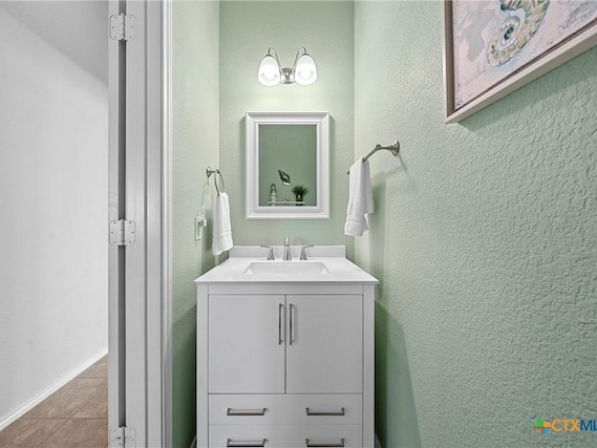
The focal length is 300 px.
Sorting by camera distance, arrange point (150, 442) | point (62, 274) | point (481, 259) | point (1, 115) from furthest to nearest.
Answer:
point (62, 274), point (1, 115), point (150, 442), point (481, 259)

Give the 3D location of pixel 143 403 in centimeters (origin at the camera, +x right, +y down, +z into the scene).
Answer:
(-57, 66, 109)

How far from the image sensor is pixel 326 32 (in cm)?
206

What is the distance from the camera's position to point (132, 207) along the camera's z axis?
111 cm

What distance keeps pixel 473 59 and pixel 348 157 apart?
1.37m

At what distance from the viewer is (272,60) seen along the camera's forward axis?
1.92 metres

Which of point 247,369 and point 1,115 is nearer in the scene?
point 247,369

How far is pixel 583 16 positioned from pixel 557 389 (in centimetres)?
58

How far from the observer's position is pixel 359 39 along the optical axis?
1.92 meters

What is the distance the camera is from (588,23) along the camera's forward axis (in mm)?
442

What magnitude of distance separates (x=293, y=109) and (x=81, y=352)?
7.51 ft

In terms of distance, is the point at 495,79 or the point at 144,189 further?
the point at 144,189

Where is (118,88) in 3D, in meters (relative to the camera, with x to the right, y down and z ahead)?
(-0.67, -0.50, 1.10)

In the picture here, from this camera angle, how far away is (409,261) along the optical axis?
1141 millimetres

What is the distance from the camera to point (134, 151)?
1.10 meters

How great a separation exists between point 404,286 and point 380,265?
29 centimetres

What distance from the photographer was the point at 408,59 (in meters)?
1.13

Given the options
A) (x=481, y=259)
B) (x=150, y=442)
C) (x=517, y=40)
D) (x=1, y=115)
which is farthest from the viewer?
(x=1, y=115)

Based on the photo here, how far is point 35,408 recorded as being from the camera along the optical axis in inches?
65.7

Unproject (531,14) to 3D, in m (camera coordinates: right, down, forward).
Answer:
(0.40, -0.36, 0.54)

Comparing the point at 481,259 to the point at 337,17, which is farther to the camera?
the point at 337,17

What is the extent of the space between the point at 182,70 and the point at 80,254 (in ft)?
5.38

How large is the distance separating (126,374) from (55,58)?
2047 mm
